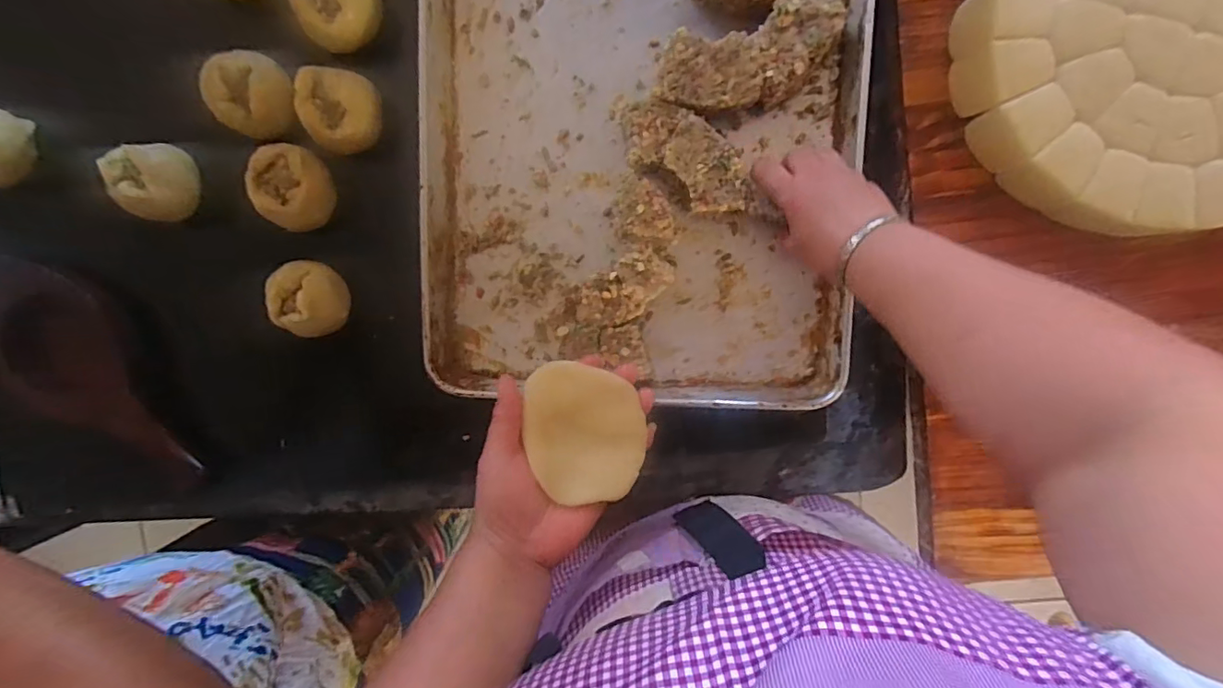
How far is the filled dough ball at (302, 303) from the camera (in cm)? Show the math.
Endpoints: (264, 300), (351, 300)
Actual size: about 8.6 cm
Size in the image = 351 - 264 = 87 px
Focal length: about 540 px
Distance = focal length * actual size / size in the image = 540 * 8.6 / 87 = 53.4 cm
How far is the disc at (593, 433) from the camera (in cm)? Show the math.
Endpoints: (578, 361), (578, 507)
Actual size: about 10.7 cm
Size in the image = 507 - 361 = 146 px
Distance = focal length * actual size / size in the image = 540 * 10.7 / 146 = 39.6 cm
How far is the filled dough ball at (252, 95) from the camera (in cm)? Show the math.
Endpoints: (200, 93), (293, 93)
Actual size: about 8.9 cm
Size in the image = 293 - 200 = 93 px
Distance = focal length * actual size / size in the image = 540 * 8.9 / 93 = 51.7 cm
